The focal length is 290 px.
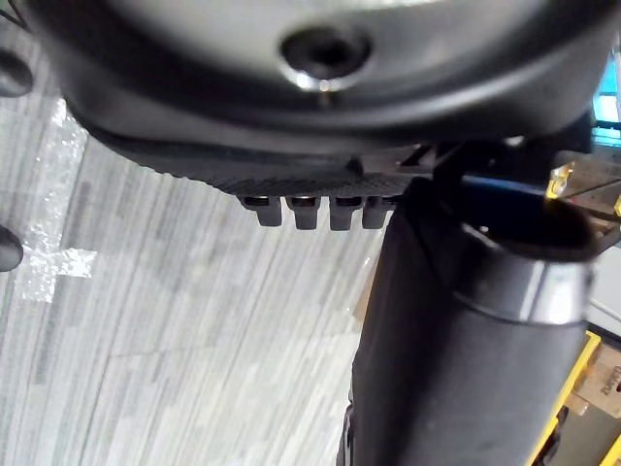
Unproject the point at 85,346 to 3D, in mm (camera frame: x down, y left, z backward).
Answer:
(222, 545, -663)

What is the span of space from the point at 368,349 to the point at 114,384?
930 millimetres

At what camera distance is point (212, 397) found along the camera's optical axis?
3.207ft

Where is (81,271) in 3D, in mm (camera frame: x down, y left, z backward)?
(45, 498, -594)

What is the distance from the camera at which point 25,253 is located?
0.531 metres

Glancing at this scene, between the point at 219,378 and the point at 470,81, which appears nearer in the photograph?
the point at 470,81

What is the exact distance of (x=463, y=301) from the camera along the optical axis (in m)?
0.042

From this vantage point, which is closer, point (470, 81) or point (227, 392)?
point (470, 81)

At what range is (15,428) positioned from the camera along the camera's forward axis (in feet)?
2.105

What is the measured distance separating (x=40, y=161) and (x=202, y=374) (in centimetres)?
69.1

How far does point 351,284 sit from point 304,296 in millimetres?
237

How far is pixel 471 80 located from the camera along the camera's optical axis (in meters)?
0.039

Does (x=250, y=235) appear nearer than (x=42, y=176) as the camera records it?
No

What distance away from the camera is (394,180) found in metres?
0.071

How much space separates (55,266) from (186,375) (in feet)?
1.562

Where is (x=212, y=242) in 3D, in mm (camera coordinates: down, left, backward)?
(-17, 283, -741)

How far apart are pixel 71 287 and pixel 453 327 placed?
77.6 centimetres

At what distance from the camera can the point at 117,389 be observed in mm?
758

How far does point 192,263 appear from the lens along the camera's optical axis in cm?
73.3

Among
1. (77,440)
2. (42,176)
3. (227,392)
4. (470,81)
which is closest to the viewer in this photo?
(470,81)

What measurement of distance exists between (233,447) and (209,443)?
0.141m

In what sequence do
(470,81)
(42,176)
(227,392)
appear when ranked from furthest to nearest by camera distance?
(227,392), (42,176), (470,81)

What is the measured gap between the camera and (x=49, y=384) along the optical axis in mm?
649
